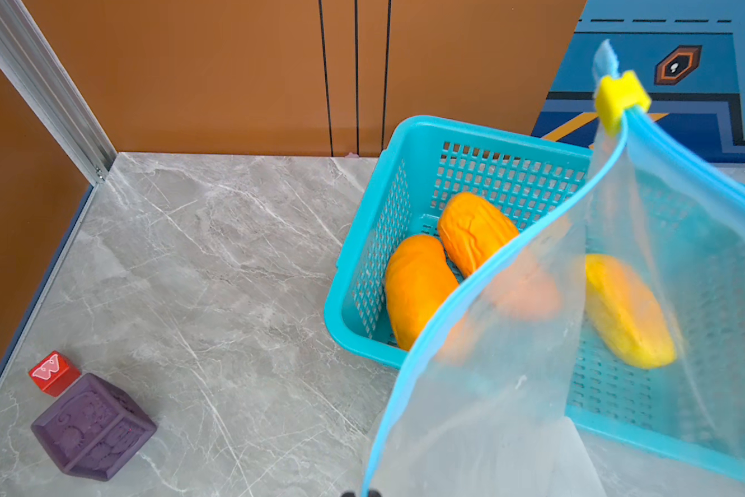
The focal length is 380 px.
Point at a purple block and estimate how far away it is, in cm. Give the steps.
Location: (93, 428)
Edge pixels: (58, 396), (125, 463)
Span in pixels = √((125 - 58)² + (463 - 396)²) = 95 px
Physical span ≈ 7.6 cm
Depth = focal length × physical span / span in pixels = 380 × 7.6 / 95 = 30.4 cm
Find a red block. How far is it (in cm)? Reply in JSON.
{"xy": [53, 372], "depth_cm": 35.7}
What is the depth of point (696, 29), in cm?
40.7
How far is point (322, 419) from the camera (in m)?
0.352
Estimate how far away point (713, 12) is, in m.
0.393
